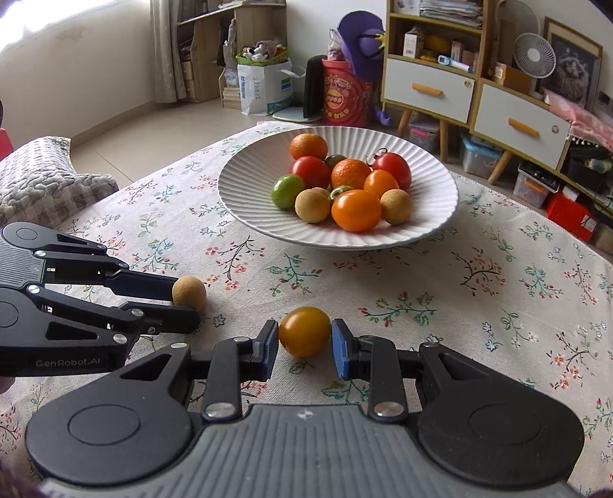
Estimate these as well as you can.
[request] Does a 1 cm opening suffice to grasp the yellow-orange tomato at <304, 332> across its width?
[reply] no
